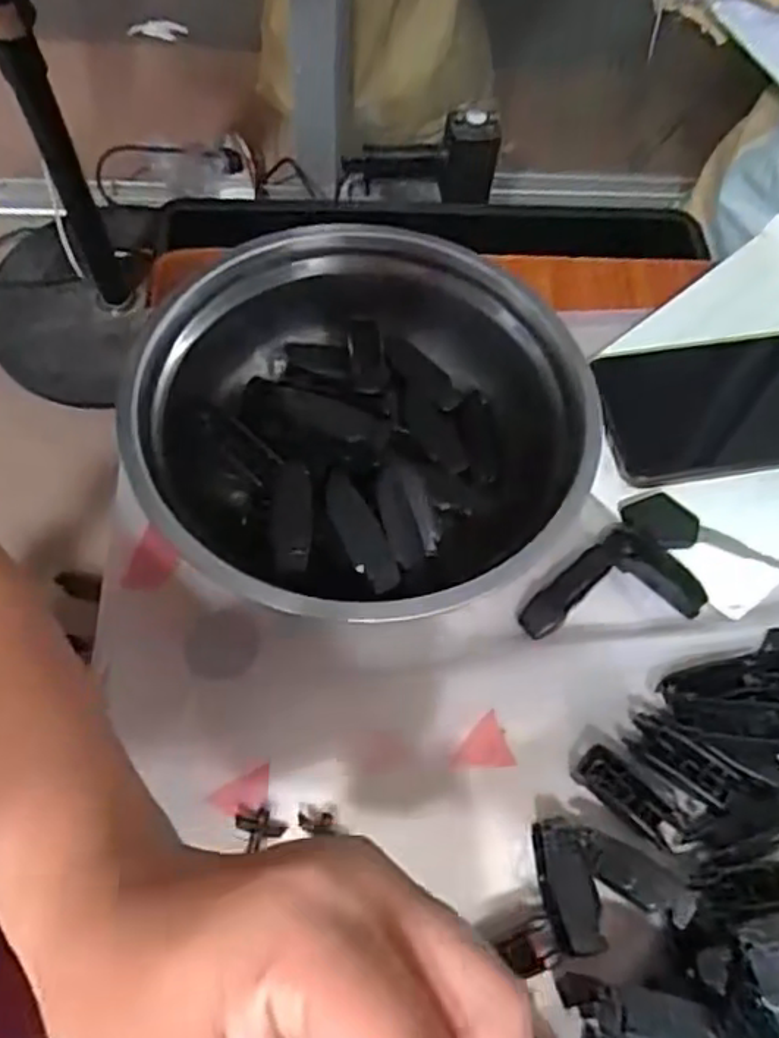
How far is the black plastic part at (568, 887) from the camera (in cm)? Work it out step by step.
Endpoints: (553, 819), (583, 957)
Physical size ≈ 5.5 cm
Size in pixels = √((583 - 553)² + (957 - 819)²) = 141 px
Focal length ≈ 830 px
Distance = focal length · physical size / size in pixels = 830 · 5.5 / 141 = 32.4 cm
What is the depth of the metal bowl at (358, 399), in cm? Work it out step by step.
Endpoints: (116, 423), (603, 423)
Physical size ≈ 22.7 cm
Size in pixels = 603 - 116 = 487 px
Distance = focal length · physical size / size in pixels = 830 · 22.7 / 487 = 38.7 cm
